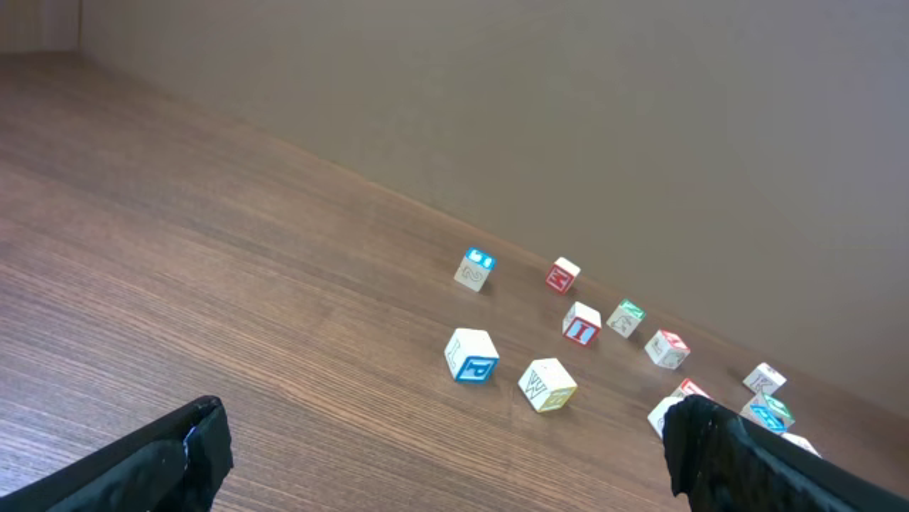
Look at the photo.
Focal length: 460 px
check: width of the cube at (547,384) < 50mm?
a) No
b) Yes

b)

